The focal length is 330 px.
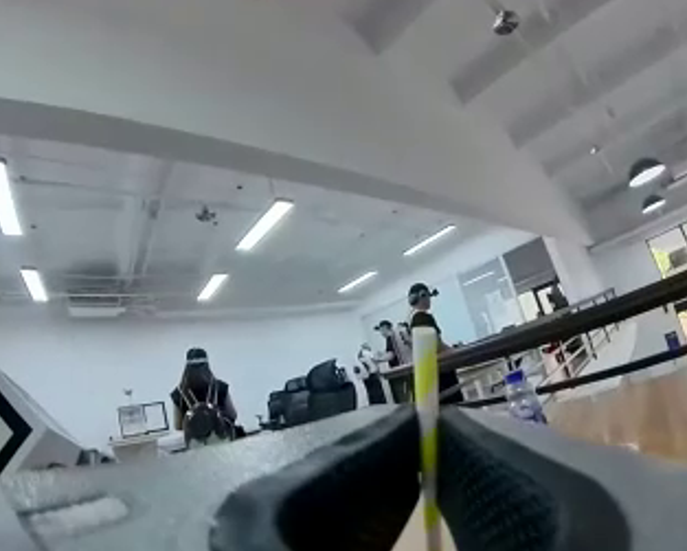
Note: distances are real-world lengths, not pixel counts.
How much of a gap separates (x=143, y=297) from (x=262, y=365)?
98.00 inches

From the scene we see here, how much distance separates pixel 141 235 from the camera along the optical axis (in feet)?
15.401

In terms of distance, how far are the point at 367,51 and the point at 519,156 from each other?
9.987ft

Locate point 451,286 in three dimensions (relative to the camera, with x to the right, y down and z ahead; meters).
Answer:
(1.984, 0.225, 5.950)

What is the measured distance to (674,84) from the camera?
2.962 m

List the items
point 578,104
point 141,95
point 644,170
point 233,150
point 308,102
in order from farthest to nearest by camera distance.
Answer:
point 578,104
point 644,170
point 308,102
point 233,150
point 141,95

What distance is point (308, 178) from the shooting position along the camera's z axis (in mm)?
1993

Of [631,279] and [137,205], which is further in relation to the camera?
[631,279]

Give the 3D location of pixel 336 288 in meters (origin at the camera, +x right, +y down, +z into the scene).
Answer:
(-0.148, 0.287, 7.268)

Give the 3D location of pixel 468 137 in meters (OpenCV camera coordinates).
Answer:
(1.361, -1.555, 3.323)

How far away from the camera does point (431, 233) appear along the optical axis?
6.094m

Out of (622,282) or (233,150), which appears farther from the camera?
(622,282)

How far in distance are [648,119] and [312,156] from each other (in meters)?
5.626

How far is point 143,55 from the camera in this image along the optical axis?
1.358m

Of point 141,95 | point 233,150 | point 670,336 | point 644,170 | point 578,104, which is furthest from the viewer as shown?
point 670,336

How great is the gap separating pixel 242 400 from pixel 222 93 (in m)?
5.539

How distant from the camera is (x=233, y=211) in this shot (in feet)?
15.433

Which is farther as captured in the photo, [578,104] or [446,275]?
[446,275]

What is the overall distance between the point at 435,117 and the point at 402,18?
994 mm

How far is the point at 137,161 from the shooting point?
3.315 meters

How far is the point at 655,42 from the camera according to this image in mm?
2506

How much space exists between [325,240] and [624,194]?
6174 mm

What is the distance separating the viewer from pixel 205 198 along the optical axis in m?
4.295
